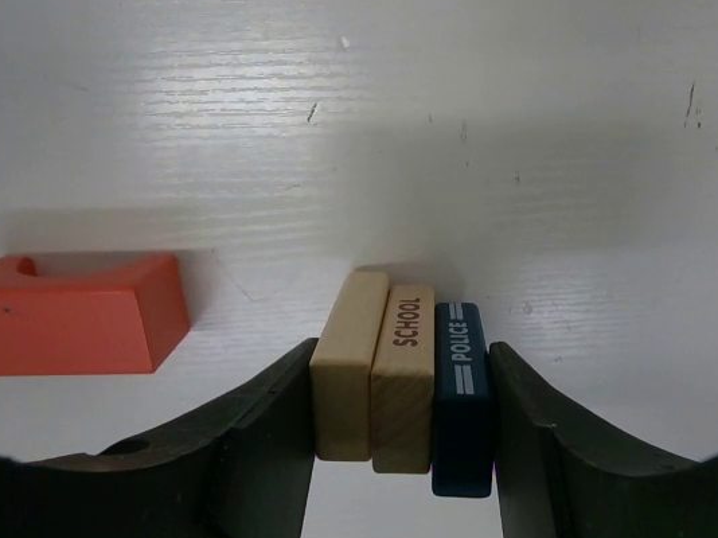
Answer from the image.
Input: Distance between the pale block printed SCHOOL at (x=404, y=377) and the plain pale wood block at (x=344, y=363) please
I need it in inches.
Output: 0.5
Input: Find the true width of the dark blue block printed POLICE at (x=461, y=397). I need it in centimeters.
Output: 1.4
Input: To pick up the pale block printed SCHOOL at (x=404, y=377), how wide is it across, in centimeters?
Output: 1.4
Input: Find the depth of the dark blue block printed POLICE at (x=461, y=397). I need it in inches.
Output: 4.8
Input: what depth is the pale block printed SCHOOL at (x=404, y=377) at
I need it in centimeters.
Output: 12.1
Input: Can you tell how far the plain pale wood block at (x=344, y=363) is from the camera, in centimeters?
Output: 12.1
